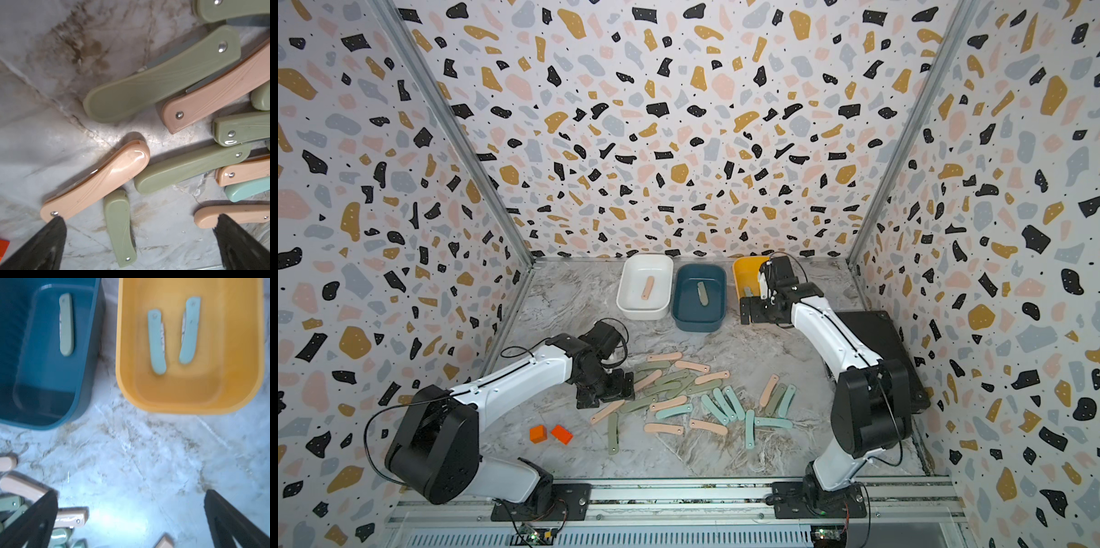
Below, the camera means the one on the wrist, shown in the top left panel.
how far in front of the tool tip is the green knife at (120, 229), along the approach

Approx. 3.1 centimetres

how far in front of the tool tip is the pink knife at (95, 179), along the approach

Approx. 2.8 centimetres

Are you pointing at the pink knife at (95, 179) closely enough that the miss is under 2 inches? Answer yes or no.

Yes

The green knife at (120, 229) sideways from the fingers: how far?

Left 1.9 centimetres

